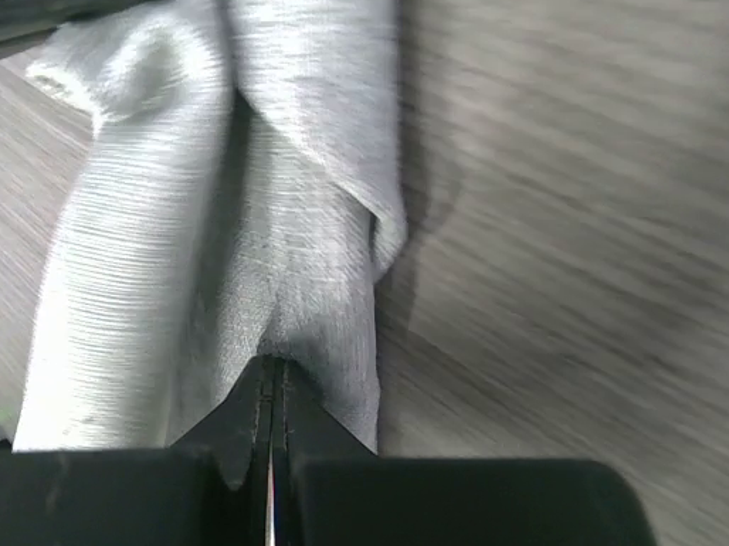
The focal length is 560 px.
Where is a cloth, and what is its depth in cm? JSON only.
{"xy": [231, 226], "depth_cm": 12.8}
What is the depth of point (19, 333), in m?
0.282
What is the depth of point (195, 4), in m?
0.099
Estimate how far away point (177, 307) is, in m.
0.119
